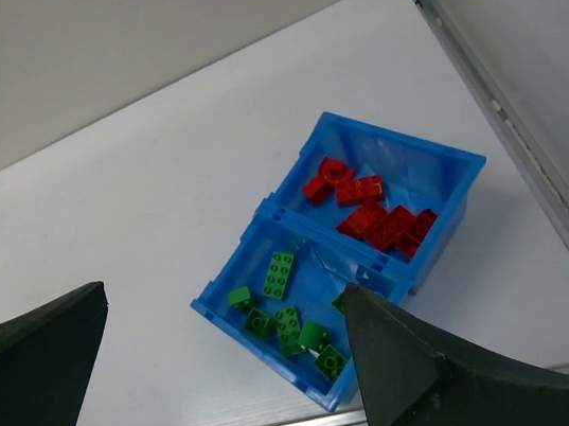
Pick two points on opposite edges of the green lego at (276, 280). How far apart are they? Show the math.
Real size ≈ 6.3 cm
Endpoints: (272, 296), (284, 252)
Apparent size = √((284 - 272)² + (296 - 252)²) = 46 px
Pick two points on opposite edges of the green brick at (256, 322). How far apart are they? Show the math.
Real size ≈ 3.8 cm
Endpoints: (248, 318), (273, 331)
Apparent size = √((273 - 248)² + (331 - 318)²) = 28 px
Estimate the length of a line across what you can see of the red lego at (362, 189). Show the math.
Real size ≈ 6.2 cm
Endpoints: (336, 194), (382, 186)
Apparent size = √((382 - 336)² + (194 - 186)²) = 47 px
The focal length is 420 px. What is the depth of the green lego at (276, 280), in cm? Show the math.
Distance = focal length × real size / apparent size = 420 × 6.3 / 46 = 57.5 cm
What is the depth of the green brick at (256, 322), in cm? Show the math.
Distance = focal length × real size / apparent size = 420 × 3.8 / 28 = 57.0 cm
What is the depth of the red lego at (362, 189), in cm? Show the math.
Distance = focal length × real size / apparent size = 420 × 6.2 / 47 = 55.4 cm
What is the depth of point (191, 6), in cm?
75.5
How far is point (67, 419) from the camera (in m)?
0.117
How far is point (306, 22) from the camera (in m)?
0.791
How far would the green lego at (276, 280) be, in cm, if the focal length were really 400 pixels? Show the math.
Distance = focal length × real size / apparent size = 400 × 6.3 / 46 = 54.8 cm
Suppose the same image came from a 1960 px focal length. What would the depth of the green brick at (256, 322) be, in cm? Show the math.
Distance = focal length × real size / apparent size = 1960 × 3.8 / 28 = 266.0 cm
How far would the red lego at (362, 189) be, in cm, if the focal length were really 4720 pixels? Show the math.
Distance = focal length × real size / apparent size = 4720 × 6.2 / 47 = 622.6 cm
